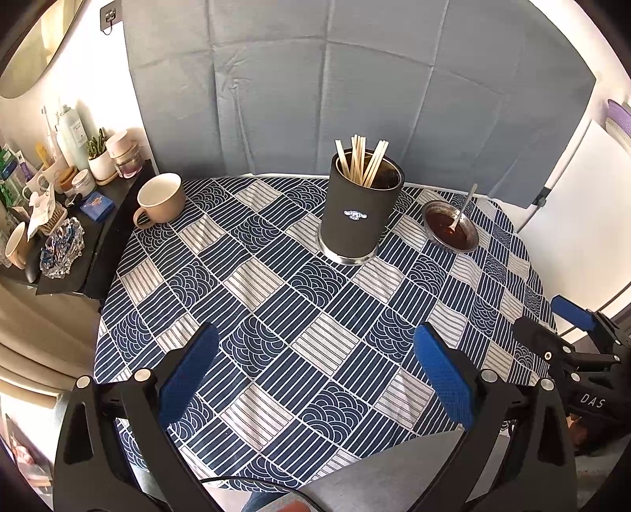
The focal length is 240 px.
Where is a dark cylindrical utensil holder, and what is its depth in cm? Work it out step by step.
Position in the image: (355, 214)
Edge pixels: (325, 203), (389, 215)
Apparent span = sqrt((389 - 325)**2 + (215 - 203)**2) = 65 px
Real span ~ 9.7 cm
Depth = focal length * real span / apparent span = 240 * 9.7 / 65 = 35.8 cm
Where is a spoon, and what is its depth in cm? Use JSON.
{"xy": [474, 187], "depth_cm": 49.0}
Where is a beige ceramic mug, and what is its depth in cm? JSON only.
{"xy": [161, 196], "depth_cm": 41.3}
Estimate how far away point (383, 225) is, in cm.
35.1
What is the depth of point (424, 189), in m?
0.567
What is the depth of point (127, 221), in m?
0.383
